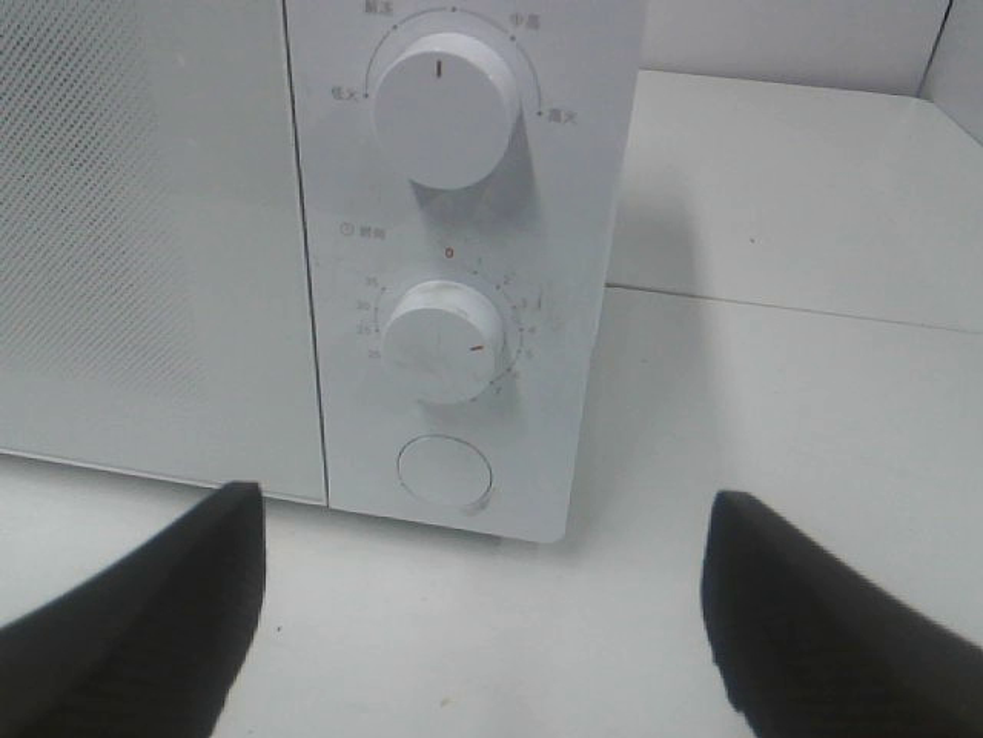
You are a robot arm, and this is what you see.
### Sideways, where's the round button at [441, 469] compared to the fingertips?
Left: 1.6 cm

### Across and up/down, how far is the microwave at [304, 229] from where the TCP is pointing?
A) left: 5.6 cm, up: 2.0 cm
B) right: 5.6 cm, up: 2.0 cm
A

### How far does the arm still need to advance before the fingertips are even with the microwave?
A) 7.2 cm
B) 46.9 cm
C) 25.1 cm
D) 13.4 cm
D

